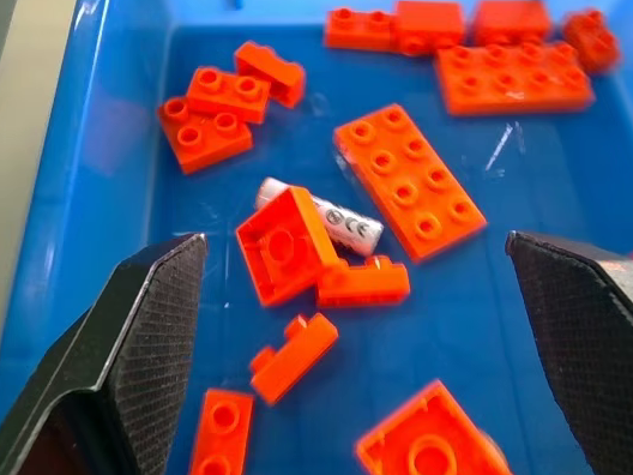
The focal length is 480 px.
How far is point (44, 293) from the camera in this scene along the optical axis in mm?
105

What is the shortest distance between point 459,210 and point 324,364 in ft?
0.250

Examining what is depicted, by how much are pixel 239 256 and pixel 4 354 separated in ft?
0.294

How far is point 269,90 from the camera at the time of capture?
0.644 ft

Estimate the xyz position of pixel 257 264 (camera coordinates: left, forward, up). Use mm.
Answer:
(21, 163, -9)

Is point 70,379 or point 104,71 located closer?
point 70,379

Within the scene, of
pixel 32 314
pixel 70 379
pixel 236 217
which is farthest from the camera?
pixel 236 217

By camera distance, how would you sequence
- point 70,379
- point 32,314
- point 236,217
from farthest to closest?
point 236,217 → point 32,314 → point 70,379

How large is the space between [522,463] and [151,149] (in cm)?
17.1

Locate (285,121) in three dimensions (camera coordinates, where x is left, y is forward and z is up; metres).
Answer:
(0.013, 0.203, 0.050)

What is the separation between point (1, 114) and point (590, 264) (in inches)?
9.39

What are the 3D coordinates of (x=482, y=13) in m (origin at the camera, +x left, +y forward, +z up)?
(-0.076, 0.217, 0.103)

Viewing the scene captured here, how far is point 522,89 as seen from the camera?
208 millimetres

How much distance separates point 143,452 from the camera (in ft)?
0.210

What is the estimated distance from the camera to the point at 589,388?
0.248ft

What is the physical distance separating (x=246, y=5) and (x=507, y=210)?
0.145m

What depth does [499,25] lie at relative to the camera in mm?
214

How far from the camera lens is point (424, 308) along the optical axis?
17.4 centimetres

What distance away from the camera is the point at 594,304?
0.073 meters

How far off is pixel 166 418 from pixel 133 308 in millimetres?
20

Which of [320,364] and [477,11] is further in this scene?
[477,11]

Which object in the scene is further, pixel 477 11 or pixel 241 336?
pixel 477 11

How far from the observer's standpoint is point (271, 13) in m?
0.212
